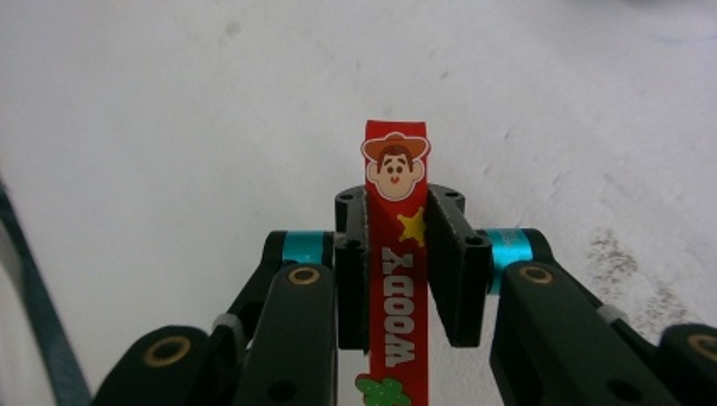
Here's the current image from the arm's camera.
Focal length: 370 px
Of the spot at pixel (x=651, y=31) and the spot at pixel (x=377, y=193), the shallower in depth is the spot at pixel (x=377, y=193).
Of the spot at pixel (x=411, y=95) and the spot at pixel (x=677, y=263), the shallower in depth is the spot at pixel (x=677, y=263).
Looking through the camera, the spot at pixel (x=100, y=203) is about 19.6 centimeters away.
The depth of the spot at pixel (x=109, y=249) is 18.7 centimeters.
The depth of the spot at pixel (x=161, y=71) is 21.4 centimeters.
